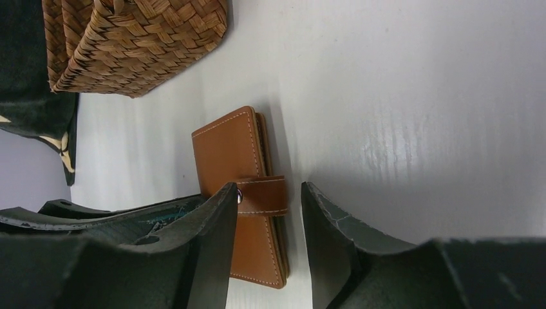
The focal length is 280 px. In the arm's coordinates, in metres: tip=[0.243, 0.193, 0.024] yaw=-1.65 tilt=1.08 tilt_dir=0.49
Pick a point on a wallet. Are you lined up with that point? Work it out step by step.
Wallet: pixel (230, 141)
Where the gripper would land, going straight down: (272, 186)
Error right in the image ≈ -0.034 m
Error up in the image ≈ 0.024 m
Image right, in the arm's axes = (cos(yaw), sin(yaw)) = (cos(-1.65), sin(-1.65)) = (-0.079, -0.997)
Image up, in the arm's axes = (-sin(yaw), cos(yaw)) = (0.997, -0.079)
Move = error right × image right + error up × image up = -0.034 × (-0.079, -0.997) + 0.024 × (0.997, -0.079) = (0.027, 0.032) m
Goal = tip + move = (0.243, 0.193) + (0.027, 0.032) = (0.270, 0.225) m
Length of the move = √(0.027² + 0.032²) = 0.042 m
Lined up (within 0.02 m)? 0.042 ≥ 0.02, so no
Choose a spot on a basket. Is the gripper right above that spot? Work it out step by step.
Basket: pixel (123, 44)
Where the gripper would land, going straight down: (272, 186)
Error right in the image ≈ -0.087 m
Error up in the image ≈ 0.086 m
Image right, in the arm's axes = (cos(yaw), sin(yaw)) = (cos(-1.65), sin(-1.65)) = (-0.079, -0.997)
Image up, in the arm's axes = (-sin(yaw), cos(yaw)) = (0.997, -0.079)
Move = error right × image right + error up × image up = -0.087 × (-0.079, -0.997) + 0.086 × (0.997, -0.079) = (0.093, 0.080) m
Goal = tip + move = (0.243, 0.193) + (0.093, 0.080) = (0.336, 0.273) m
Length of the move = √(0.093² + 0.080²) = 0.123 m
Lined up (within 0.02 m)? 0.123 ≥ 0.02, so no
